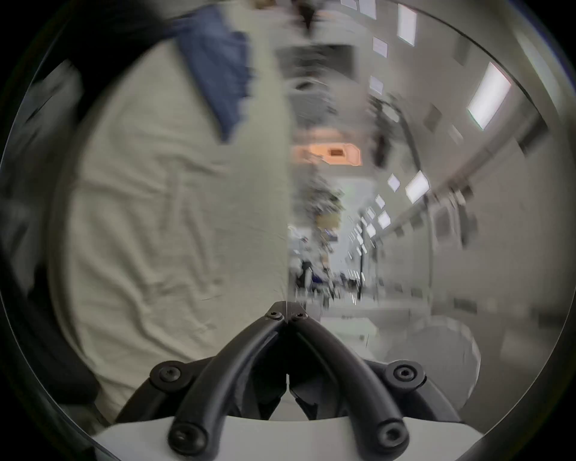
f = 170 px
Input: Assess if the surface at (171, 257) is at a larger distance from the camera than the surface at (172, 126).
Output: Yes.
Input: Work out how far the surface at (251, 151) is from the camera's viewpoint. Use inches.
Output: 13.2 inches.
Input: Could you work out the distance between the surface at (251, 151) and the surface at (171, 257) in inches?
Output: 10.2 inches.
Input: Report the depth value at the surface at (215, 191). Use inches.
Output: 10.6 inches.
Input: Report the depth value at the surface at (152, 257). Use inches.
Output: 7.0 inches.
